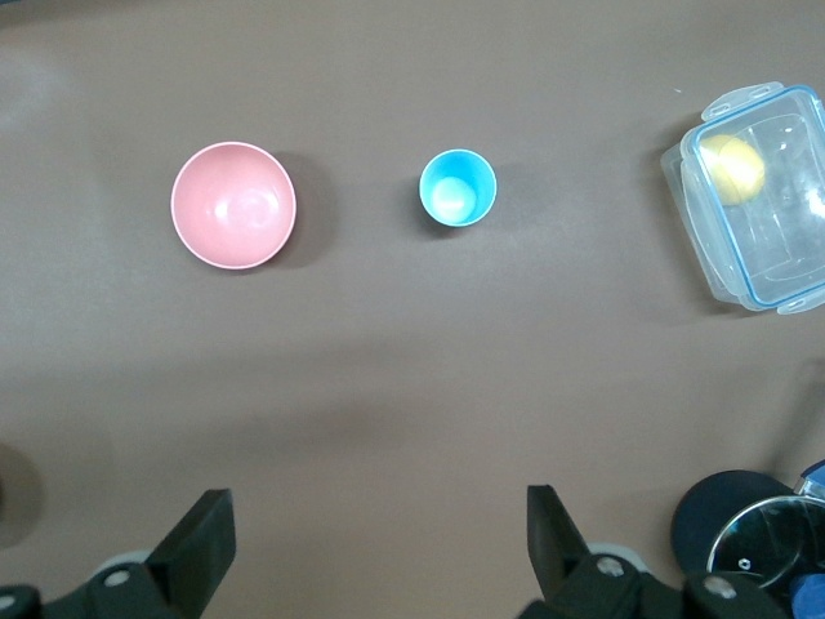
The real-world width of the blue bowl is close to 80 mm.
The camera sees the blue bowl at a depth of 566 mm.
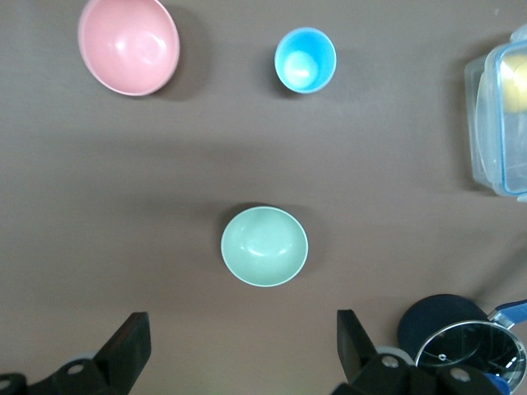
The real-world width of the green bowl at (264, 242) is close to 137 mm.
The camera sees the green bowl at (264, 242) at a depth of 542 mm.
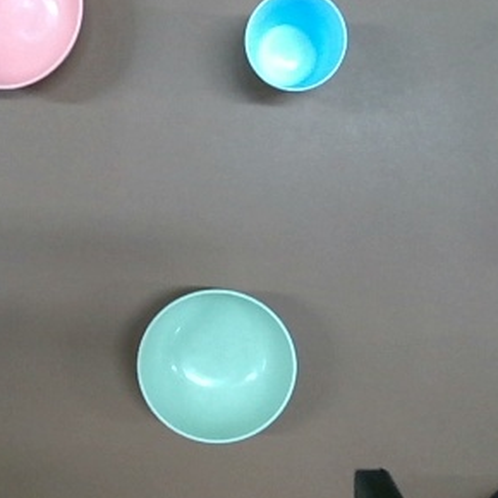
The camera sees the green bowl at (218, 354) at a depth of 609 mm.
